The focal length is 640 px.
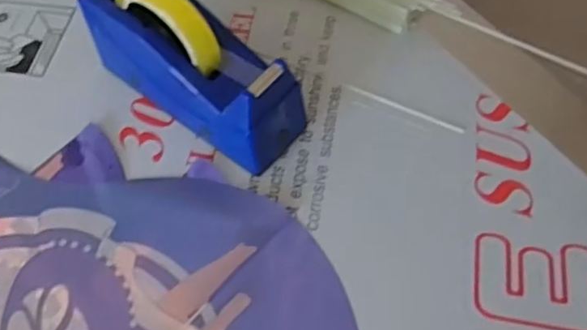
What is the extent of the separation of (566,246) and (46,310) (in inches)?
16.02

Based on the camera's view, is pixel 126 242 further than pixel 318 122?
No

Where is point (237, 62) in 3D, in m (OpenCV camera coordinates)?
(-0.046, -0.084, 0.526)

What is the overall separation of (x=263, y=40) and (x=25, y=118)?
240 millimetres

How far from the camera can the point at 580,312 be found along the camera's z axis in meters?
0.485

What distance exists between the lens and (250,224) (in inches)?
20.91

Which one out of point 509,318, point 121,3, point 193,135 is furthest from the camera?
point 193,135

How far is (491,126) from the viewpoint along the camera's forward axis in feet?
1.875

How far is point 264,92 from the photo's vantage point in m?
0.486

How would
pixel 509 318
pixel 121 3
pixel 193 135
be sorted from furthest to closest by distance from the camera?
pixel 193 135, pixel 121 3, pixel 509 318

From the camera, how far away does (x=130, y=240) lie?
20.84 inches

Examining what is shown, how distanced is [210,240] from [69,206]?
0.424 ft

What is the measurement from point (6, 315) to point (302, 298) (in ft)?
0.755

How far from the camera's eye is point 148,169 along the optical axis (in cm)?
56.5

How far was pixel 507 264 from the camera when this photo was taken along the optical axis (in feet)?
1.660

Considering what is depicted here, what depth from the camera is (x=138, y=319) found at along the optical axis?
491mm

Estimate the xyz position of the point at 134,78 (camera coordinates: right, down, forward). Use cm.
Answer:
(-14.2, -7.7, 56.9)

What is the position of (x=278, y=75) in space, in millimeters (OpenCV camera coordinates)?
(-11, -69, 489)

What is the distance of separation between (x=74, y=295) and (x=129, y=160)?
12.4cm

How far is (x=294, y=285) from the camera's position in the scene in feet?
1.647

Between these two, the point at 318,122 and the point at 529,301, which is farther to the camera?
the point at 318,122

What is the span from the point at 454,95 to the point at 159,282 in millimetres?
305

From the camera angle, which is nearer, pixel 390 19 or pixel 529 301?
pixel 529 301
